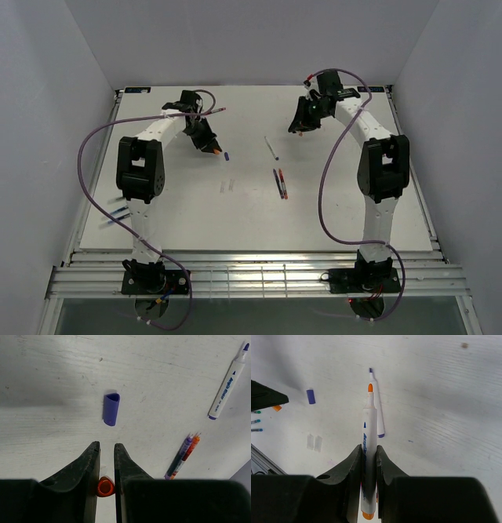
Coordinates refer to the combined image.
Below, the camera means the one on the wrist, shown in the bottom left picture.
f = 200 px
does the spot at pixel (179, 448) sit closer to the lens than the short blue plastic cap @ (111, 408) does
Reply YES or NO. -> NO
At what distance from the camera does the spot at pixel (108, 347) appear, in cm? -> 14.2
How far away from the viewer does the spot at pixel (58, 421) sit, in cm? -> 16.6
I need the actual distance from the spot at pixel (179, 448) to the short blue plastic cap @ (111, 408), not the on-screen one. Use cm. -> 19.2
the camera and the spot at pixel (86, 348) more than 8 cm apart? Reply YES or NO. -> YES
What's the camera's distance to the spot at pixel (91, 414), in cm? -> 18.0
